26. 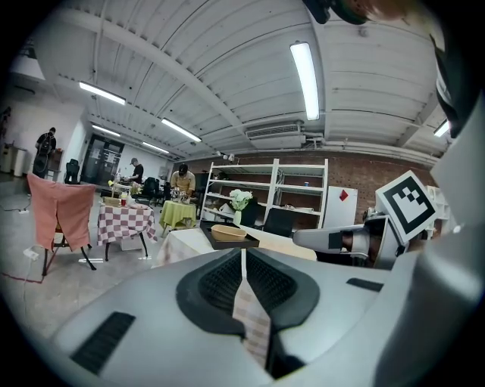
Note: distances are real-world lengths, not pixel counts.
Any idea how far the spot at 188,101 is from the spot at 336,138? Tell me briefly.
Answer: About 357 centimetres, straight-line.
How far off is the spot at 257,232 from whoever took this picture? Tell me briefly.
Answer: 80 centimetres or so.
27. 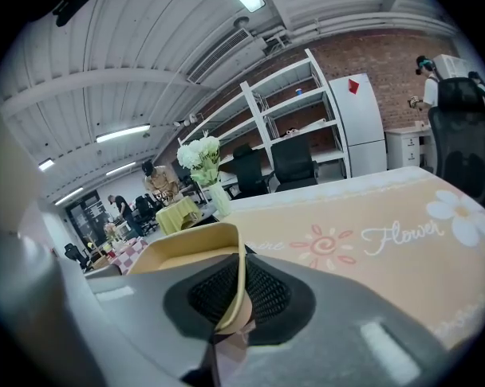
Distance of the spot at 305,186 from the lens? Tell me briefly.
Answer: About 121 centimetres from the camera.
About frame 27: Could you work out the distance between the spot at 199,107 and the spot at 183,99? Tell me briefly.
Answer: They're about 47 centimetres apart.
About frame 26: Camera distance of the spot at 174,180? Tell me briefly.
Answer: Looks like 223 centimetres.
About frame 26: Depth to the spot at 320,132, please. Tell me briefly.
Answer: 220 centimetres.
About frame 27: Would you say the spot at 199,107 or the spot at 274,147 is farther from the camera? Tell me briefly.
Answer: The farther one is the spot at 199,107.
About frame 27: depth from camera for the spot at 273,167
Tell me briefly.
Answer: The spot at 273,167 sits about 171 centimetres away.
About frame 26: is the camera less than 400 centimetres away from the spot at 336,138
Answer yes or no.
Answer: yes
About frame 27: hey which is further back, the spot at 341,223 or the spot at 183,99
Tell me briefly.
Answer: The spot at 183,99 is farther.
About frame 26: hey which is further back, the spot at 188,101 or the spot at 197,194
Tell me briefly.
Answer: That would be the spot at 197,194.
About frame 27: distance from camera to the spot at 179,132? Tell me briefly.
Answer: The spot at 179,132 sits about 347 centimetres away.
